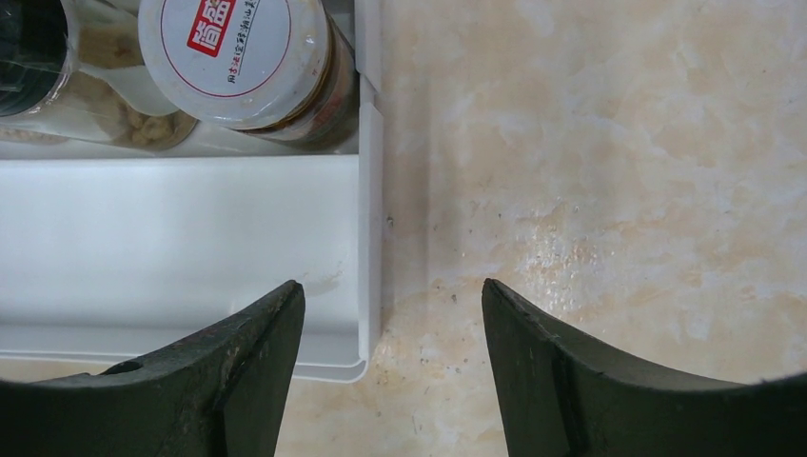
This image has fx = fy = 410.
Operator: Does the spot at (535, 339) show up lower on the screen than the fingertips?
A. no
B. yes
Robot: B
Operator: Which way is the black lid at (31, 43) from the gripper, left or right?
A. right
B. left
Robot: B
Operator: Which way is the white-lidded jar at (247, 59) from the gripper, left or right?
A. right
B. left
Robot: B
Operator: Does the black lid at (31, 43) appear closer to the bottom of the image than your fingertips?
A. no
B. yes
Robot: A
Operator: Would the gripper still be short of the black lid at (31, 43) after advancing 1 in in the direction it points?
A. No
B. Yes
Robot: B
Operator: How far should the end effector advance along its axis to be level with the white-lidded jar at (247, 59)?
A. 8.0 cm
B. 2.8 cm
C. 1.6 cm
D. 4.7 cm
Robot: D
